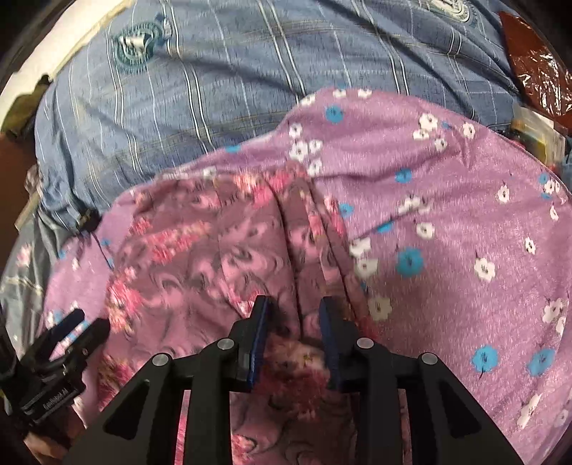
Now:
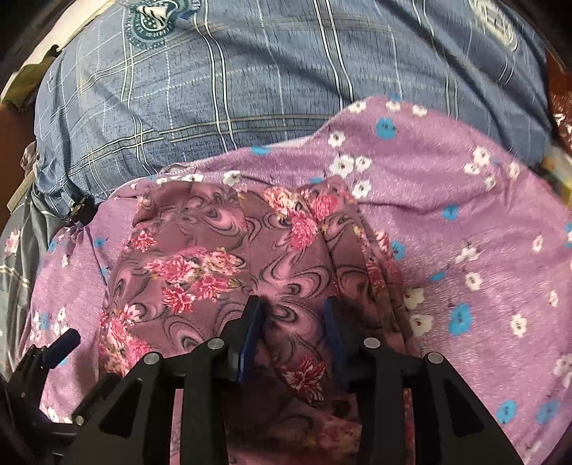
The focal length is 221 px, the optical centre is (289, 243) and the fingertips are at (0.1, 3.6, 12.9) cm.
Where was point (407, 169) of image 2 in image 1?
[358, 145]
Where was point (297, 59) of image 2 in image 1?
[254, 69]
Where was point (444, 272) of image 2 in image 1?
[392, 224]
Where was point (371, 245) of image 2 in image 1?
[316, 204]
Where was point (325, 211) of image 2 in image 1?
[280, 184]
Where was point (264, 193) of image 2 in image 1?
[233, 178]
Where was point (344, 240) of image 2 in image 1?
[293, 202]
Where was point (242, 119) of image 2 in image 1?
[217, 125]
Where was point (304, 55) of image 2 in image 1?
[260, 64]
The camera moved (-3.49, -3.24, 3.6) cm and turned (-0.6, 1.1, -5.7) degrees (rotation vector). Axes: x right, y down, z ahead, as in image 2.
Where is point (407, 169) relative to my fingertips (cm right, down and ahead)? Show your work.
Same point in image 1: (358, 145)
Lens distortion: too large to triangulate
Depth by eye ≈ 18.4 cm
Right of the camera ≈ 11.5 cm
Down from the camera ≈ -7.2 cm
From the fingertips = (right, down, depth) − fingertips = (11.5, -7.2, 18.4) − (0.1, 3.6, 12.9) = (11.4, -10.8, 5.5) cm
Between the fingers? no
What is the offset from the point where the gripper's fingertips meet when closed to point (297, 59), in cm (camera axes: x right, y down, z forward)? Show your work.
Same point in image 1: (254, 69)
Lens distortion: too large to triangulate
Depth by eye ≈ 18.3 cm
Right of the camera ≈ 0.9 cm
Down from the camera ≈ -20.8 cm
From the fingertips = (right, down, depth) − fingertips = (0.9, -20.8, 18.3) − (0.1, 3.6, 12.9) = (0.8, -24.4, 5.4) cm
Between the fingers? no
